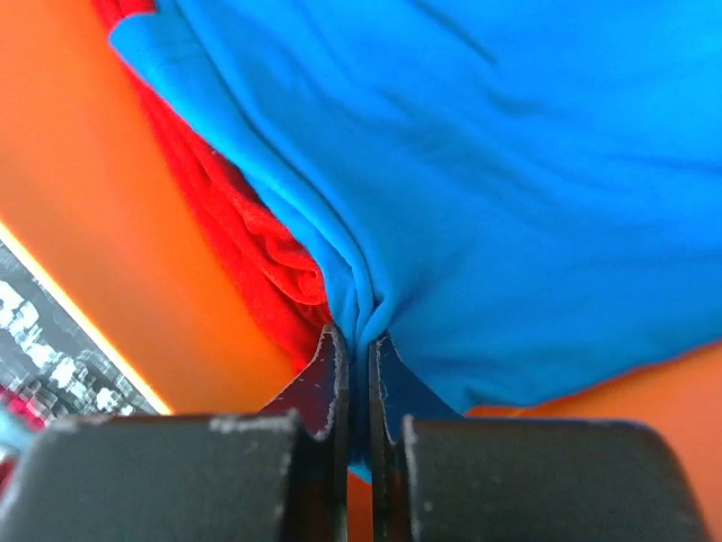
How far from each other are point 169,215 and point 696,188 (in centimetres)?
16.8

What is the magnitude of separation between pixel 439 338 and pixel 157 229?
97 mm

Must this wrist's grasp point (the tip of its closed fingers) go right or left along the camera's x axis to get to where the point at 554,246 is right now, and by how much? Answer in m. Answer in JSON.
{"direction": "right", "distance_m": 0.068}

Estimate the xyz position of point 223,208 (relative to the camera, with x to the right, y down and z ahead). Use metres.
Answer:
(-0.045, -0.022, 0.141)

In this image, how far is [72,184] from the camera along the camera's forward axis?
4.57 inches

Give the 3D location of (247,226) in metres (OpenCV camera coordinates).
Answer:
(-0.038, -0.016, 0.141)

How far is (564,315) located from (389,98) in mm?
96

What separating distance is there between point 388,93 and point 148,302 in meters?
0.100

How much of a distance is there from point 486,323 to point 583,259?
41 millimetres

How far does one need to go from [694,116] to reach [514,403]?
110mm

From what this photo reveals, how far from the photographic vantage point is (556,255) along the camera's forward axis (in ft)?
0.505

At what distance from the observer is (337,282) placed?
0.436 feet

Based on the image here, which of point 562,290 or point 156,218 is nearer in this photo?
point 156,218

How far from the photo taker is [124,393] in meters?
0.432

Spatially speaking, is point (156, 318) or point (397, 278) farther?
point (397, 278)

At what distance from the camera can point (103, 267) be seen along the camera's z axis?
0.377ft

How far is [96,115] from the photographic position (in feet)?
0.416

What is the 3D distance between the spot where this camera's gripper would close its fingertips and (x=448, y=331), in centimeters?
3.1

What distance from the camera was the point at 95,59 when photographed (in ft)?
0.433

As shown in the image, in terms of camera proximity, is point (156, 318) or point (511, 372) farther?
point (511, 372)

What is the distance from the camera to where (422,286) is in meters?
0.151

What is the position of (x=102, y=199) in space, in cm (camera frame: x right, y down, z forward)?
(-7.2, -2.1, 12.0)

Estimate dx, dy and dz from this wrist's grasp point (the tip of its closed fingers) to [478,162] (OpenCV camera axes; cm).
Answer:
(4.1, -5.9, 0.4)

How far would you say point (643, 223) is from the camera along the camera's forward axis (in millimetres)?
149

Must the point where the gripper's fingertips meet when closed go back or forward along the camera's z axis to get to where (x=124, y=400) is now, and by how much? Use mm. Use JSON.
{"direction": "forward", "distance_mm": 289}
